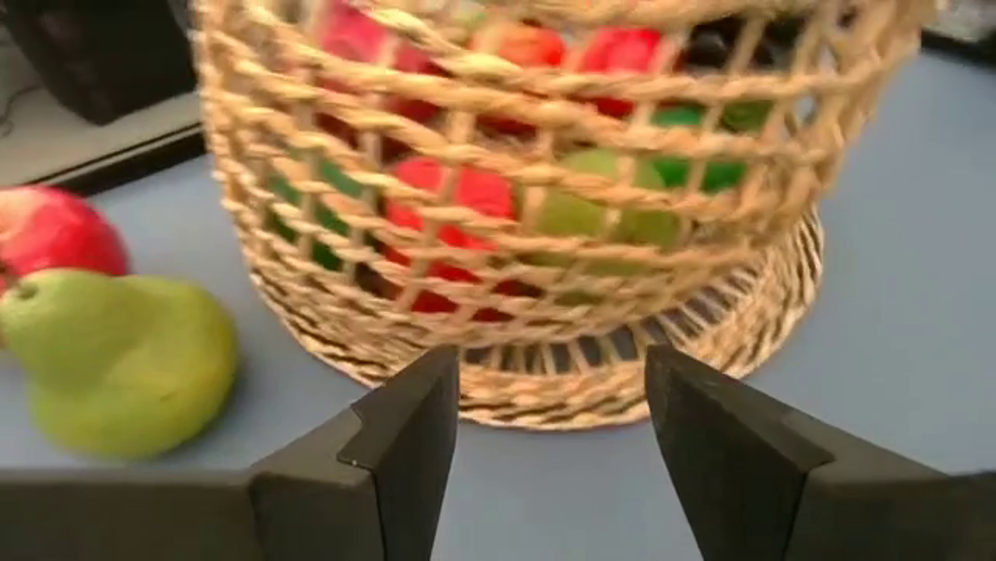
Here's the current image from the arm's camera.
[request] Pulling a string tight with the red fruit located at [56, 234] as the anchor and the red apple located at [627, 45] as the far end, which way does it stretch in the image, right or left?
[reply] Right.
[request] Ranked by vertical place in the image, with rank 1 nearest the top edge, which of the red apple located at [627, 45] or the red fruit located at [56, 234] has the lower-numbered rank?
[reply] The red apple.
[request] If this photo were mirrored top-to-bottom, would the red fruit located at [56, 234] appear on the right or left of the red apple located at [627, 45]?
[reply] Left.
[request] After turning the picture upside down, would the red apple located at [627, 45] end up nearer the top edge than the red fruit located at [56, 234]?
[reply] No.
